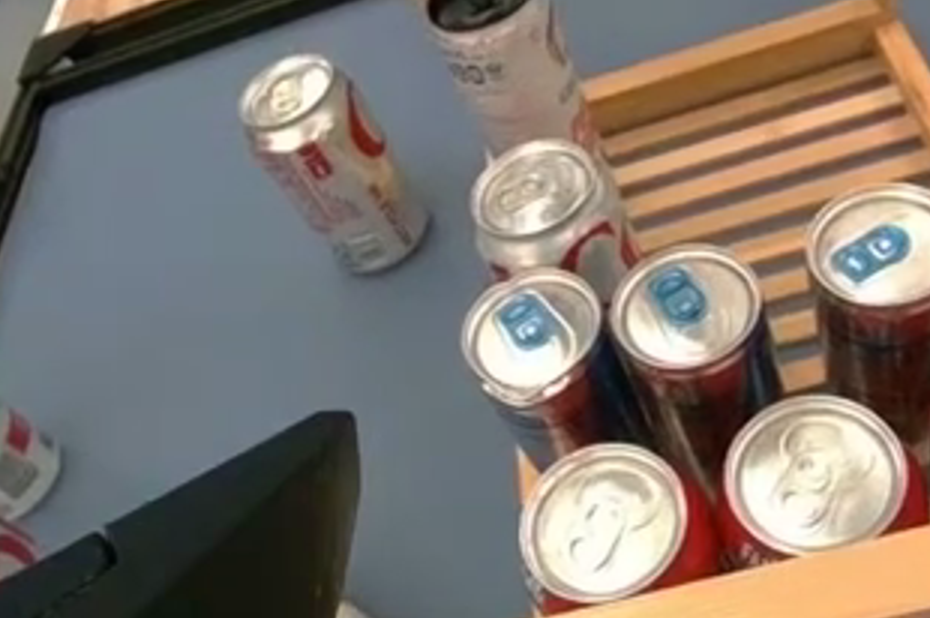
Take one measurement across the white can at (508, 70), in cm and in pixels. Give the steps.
Physical size ≈ 5.3 cm
Edges: (459, 88), (566, 49)
Apparent size = √((566 − 459)² + (88 − 49)²) = 114 px
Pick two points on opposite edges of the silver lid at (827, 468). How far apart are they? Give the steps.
Physical size ≈ 5.4 cm
Edges: (728, 491), (904, 452)
Apparent size = √((904 − 728)² + (491 − 452)²) = 180 px
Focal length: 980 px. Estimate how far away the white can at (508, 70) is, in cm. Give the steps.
Depth = focal length × physical size ÷ apparent size = 980 × 5.3 ÷ 114 = 45.6 cm
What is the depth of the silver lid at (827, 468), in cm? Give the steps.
Depth = focal length × physical size ÷ apparent size = 980 × 5.4 ÷ 180 = 29.4 cm
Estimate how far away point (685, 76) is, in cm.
60.4
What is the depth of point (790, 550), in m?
0.282
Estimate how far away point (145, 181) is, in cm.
72.6
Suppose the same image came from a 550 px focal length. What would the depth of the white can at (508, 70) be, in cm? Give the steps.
Depth = focal length × physical size ÷ apparent size = 550 × 5.3 ÷ 114 = 25.6 cm
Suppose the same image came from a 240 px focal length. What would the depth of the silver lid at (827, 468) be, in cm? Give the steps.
Depth = focal length × physical size ÷ apparent size = 240 × 5.4 ÷ 180 = 7.2 cm
